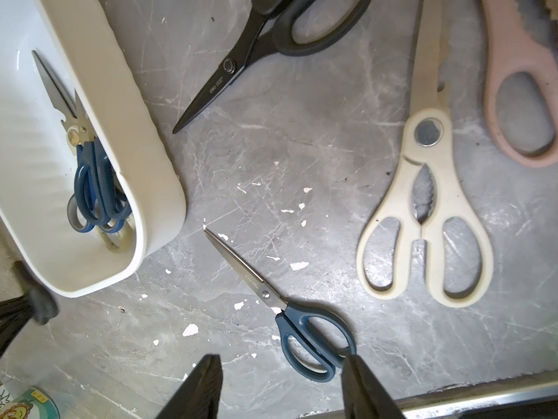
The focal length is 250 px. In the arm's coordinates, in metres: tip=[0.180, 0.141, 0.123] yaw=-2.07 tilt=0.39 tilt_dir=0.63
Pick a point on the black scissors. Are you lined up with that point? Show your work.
Black scissors: at (253, 47)
Where the gripper would land: (328, 248)
Offset right in the image ≈ -0.060 m
Offset up in the image ≈ 0.136 m
Image right, in the arm's axes = (cos(yaw), sin(yaw)) = (cos(-2.07), sin(-2.07)) = (-0.479, -0.878)
Image up, in the arm's axes = (-sin(yaw), cos(yaw)) = (0.878, -0.479)
Move = offset right × image right + offset up × image up = -0.060 × (-0.479, -0.878) + 0.136 × (0.878, -0.479) = (0.148, -0.012) m
Target = tip + move = (0.180, 0.141) + (0.148, -0.012) = (0.328, 0.129) m
Distance to move = √(0.148² + (-0.012)²) = 0.148 m
Lined up (within 0.02 m)? 0.148 ≥ 0.02, so no
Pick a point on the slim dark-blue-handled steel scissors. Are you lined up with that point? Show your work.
Slim dark-blue-handled steel scissors: at (292, 318)
Where the gripper would land: (328, 248)
Offset right in the image ≈ -0.025 m
Offset up in the image ≈ -0.064 m
Image right, in the arm's axes = (cos(yaw), sin(yaw)) = (cos(-2.07), sin(-2.07)) = (-0.479, -0.878)
Image up, in the arm's axes = (-sin(yaw), cos(yaw)) = (0.878, -0.479)
Move = offset right × image right + offset up × image up = -0.025 × (-0.479, -0.878) + (-0.064) × (0.878, -0.479) = (-0.044, 0.053) m
Target = tip + move = (0.180, 0.141) + (-0.044, 0.053) = (0.136, 0.194) m
Distance to move = √((-0.044)² + 0.053²) = 0.069 m
Lined up (within 0.02 m)? 0.069 ≥ 0.02, so no
